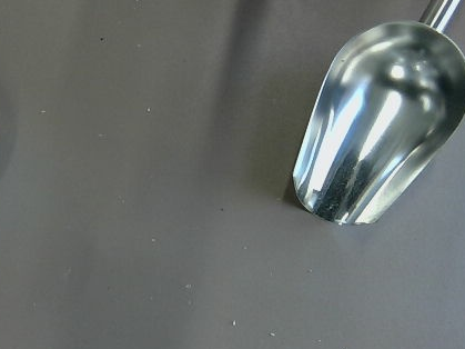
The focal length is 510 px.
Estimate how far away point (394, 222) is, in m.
0.383
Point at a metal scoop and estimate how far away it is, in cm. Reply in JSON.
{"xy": [378, 123], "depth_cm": 34.7}
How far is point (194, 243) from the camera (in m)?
0.387
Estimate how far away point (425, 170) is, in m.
0.389
